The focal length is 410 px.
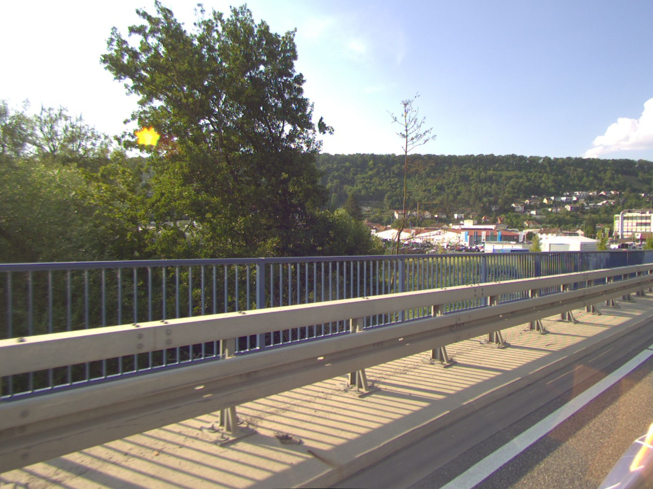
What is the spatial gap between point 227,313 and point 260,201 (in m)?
5.79

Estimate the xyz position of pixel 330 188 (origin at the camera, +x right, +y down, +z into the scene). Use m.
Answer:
(0.16, -2.24, 16.71)

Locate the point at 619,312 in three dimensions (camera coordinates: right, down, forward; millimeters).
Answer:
(5792, 1286, 8072)

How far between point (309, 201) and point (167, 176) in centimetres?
624

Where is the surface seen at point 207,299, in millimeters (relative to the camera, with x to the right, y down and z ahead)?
(-4212, 1870, 14357)

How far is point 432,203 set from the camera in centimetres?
2023

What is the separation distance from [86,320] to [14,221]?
399cm

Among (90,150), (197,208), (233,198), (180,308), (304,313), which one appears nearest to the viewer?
(180,308)

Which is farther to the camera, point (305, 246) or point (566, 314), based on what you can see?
point (305, 246)

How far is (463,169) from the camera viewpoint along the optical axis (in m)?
22.6

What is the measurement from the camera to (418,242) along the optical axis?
21620 millimetres

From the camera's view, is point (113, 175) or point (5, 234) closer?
point (5, 234)

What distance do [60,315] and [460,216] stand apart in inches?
694

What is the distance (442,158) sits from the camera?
870 inches

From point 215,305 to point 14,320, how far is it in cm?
617

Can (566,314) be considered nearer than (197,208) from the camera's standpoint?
Yes

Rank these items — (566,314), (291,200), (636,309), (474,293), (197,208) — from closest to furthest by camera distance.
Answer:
(474,293) < (566,314) < (636,309) < (197,208) < (291,200)

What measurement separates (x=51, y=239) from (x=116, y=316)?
10.4ft

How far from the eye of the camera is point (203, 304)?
14.1 metres

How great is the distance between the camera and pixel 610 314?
7.79m

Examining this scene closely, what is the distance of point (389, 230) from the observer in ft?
72.1

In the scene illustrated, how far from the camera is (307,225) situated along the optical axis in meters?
19.7

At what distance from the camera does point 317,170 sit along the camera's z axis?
17.2 meters
